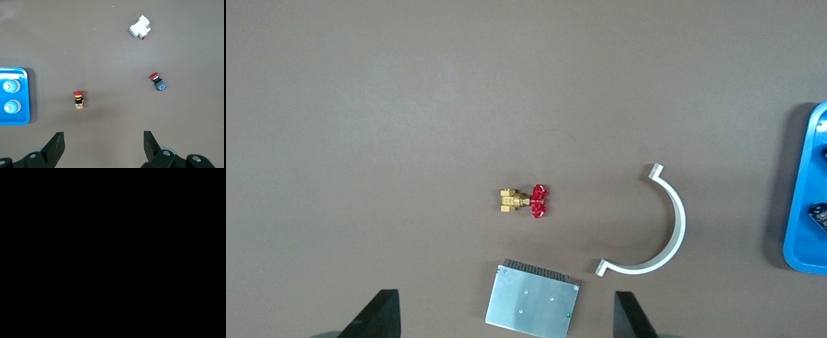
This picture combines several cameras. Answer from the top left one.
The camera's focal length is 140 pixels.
Q: Quick check: width of the white breaker module at pixel (139,27)? (in metres) Leave out the unit.
A: 0.085
